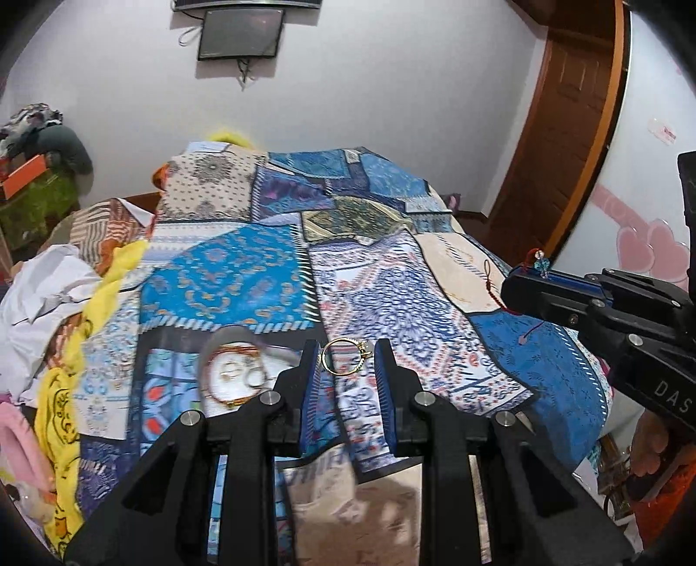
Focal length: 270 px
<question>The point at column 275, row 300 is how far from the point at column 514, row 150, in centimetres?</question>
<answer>229.0</answer>
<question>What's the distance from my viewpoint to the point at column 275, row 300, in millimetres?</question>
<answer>309</answer>
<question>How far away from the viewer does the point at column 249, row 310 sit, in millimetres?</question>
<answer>294</answer>
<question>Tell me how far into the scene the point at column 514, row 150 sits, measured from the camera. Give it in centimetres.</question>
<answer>170.3</answer>
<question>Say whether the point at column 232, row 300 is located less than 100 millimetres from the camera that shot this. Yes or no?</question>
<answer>no</answer>
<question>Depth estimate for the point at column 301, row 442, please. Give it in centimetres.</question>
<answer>6.7</answer>
